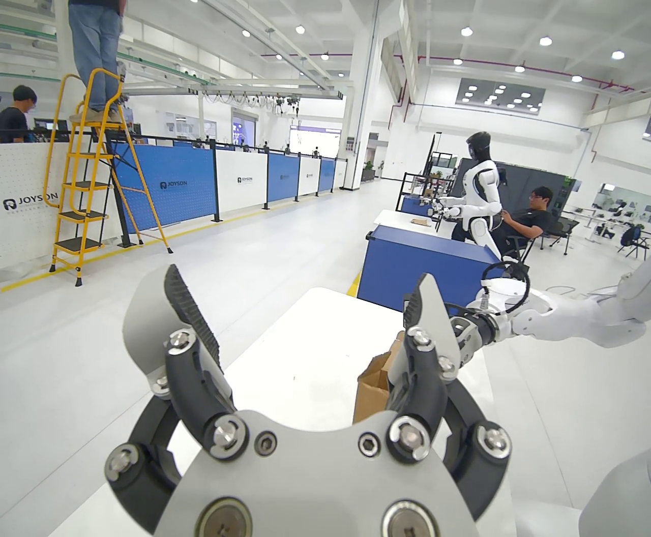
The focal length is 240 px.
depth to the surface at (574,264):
403.6 centimeters
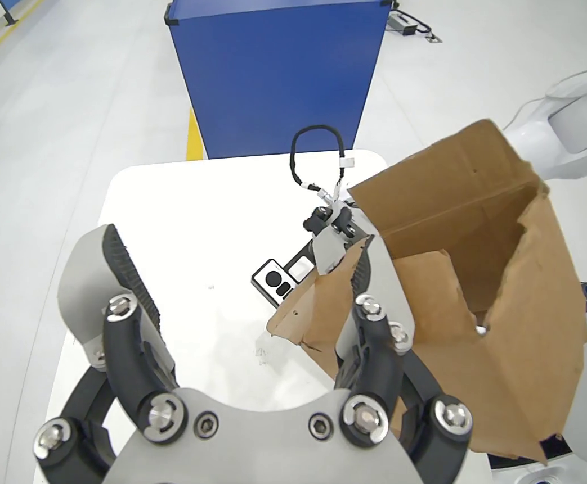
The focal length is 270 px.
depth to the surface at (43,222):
124.9 centimeters
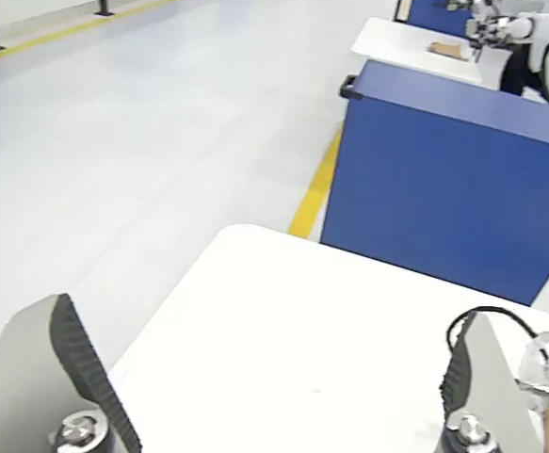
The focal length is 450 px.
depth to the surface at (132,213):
199.9 centimeters
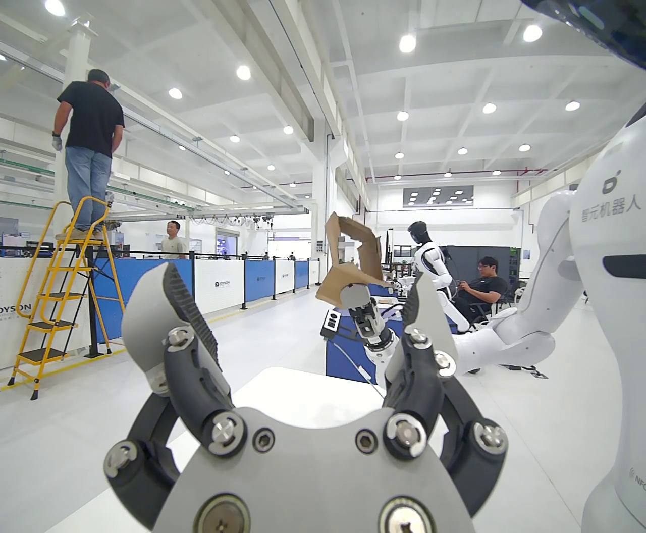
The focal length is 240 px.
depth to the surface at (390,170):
754.9 centimeters
